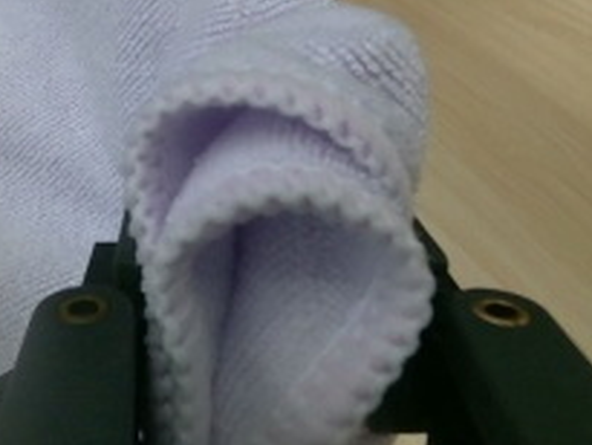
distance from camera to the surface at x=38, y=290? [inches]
5.4 in.
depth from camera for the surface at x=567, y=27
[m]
0.339 m.
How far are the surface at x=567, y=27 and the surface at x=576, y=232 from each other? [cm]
12.0 cm.
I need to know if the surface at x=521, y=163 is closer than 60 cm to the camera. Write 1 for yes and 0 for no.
1
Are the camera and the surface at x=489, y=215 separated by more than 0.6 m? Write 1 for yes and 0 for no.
0
